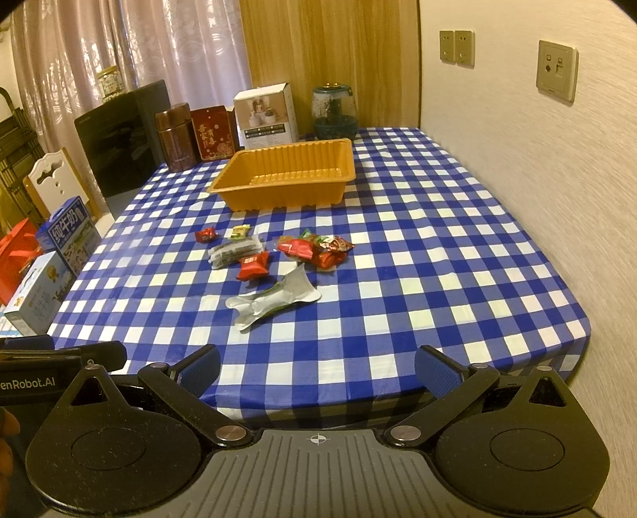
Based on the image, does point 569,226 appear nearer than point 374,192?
Yes

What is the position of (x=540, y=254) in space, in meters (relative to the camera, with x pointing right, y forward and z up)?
(0.365, 0.389, 0.035)

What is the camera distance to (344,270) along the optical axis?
416 millimetres

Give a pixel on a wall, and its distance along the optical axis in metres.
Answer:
(538,199), 0.389 metres

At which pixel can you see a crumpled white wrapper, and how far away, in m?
(275,301), 0.363 m

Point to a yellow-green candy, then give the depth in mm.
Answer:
(240, 232), 502 mm

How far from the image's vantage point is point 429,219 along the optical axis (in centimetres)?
48.3

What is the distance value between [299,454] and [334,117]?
815 millimetres

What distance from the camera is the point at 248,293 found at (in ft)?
1.32

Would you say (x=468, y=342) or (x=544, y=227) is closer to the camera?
(x=468, y=342)

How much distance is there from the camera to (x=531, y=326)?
301mm

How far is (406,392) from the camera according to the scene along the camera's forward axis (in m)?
0.28

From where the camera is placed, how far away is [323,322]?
353 millimetres

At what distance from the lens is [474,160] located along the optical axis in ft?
1.90

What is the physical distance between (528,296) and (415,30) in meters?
0.81

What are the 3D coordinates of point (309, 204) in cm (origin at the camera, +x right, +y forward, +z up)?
(-1.5, 54.9, 13.3)

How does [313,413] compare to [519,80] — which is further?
[519,80]

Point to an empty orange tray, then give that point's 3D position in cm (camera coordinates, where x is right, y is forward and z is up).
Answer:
(243, 201), at (-14.2, 54.4, 14.1)

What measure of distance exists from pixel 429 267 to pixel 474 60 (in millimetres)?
484

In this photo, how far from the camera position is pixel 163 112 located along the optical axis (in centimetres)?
66.2

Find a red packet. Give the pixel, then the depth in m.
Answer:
(253, 267), 0.403 m

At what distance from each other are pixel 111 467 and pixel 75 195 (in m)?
1.83

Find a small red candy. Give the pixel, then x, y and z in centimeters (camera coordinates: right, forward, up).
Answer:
[206, 234], at (-19.7, 49.6, 7.3)
